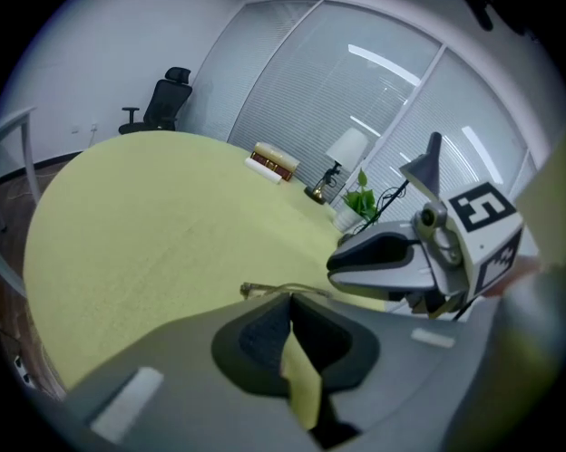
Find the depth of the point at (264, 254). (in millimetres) 229 millimetres from the camera.
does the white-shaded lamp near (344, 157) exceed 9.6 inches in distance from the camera yes
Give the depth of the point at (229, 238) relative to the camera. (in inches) Its depth is about 8.5 inches.
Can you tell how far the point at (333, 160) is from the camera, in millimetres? I'd say 845 millimetres.
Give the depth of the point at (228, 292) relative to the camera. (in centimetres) Close to 15.2 centimetres.
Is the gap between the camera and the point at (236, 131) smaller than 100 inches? yes
